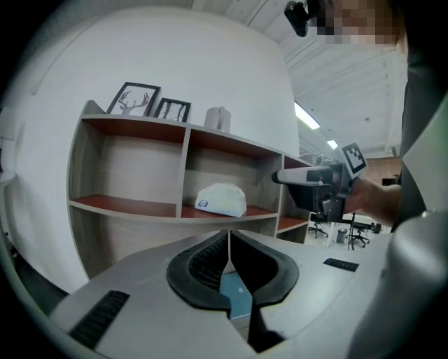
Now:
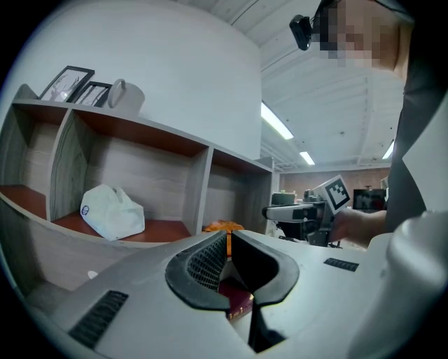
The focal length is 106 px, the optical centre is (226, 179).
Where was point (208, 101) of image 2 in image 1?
[261, 114]
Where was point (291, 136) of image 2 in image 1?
[317, 125]
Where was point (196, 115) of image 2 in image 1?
[256, 127]
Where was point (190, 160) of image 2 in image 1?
[256, 162]
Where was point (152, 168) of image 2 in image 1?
[235, 170]
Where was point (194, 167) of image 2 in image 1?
[264, 168]
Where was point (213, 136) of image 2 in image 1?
[268, 142]
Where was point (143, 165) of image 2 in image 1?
[229, 168]
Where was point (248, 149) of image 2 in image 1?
[291, 149]
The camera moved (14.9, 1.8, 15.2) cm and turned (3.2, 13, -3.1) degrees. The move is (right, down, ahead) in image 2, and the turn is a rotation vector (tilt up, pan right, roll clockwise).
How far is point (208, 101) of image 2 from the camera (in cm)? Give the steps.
In image 1: (261, 114)
Lens distortion: too large to triangulate
Depth ~ 36.0 cm
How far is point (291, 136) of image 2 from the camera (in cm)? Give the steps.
In image 1: (317, 125)
Lens distortion: too large to triangulate
Depth ~ 187.9 cm
